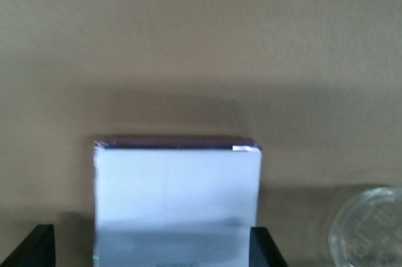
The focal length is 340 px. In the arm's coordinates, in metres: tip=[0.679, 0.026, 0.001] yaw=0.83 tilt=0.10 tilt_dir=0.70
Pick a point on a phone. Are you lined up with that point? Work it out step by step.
Phone: pixel (175, 226)
Where the gripper would land: (155, 235)
Error right in the picture: about 0.010 m
Error up in the picture: about 0.009 m
Picture right, in the arm's axes = (cos(yaw), sin(yaw)) = (cos(0.83), sin(0.83)) = (0.675, 0.738)
Picture up, in the arm's axes = (-sin(yaw), cos(yaw)) = (-0.738, 0.675)
Move = error right * picture right + error up * picture up = 0.010 * (0.675, 0.738) + 0.009 * (-0.738, 0.675) = (0.000, 0.013) m
New position = tip + move = (0.679, 0.026) + (0.000, 0.013) = (0.679, 0.039) m
Length of the move = sqrt(0.000^2 + 0.013^2) = 0.013 m
Lined up (within 0.02 m)? 0.013 < 0.02, so yes
